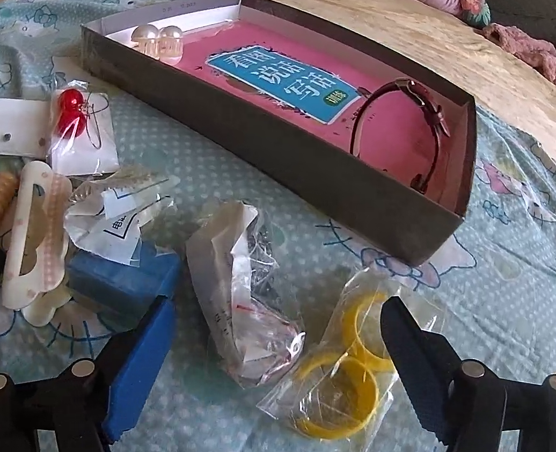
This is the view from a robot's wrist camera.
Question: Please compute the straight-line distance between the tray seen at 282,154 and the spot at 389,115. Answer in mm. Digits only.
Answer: 146

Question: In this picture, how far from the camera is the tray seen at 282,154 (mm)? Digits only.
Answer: 169

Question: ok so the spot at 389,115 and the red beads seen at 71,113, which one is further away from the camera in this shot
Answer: spot at 389,115

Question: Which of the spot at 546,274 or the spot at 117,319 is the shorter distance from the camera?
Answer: spot at 117,319

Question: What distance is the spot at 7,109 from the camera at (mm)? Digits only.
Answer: 150

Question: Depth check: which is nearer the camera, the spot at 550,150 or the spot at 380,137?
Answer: spot at 380,137

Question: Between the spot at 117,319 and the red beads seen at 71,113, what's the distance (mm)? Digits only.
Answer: 115

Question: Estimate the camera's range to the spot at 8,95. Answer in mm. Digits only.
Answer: 183

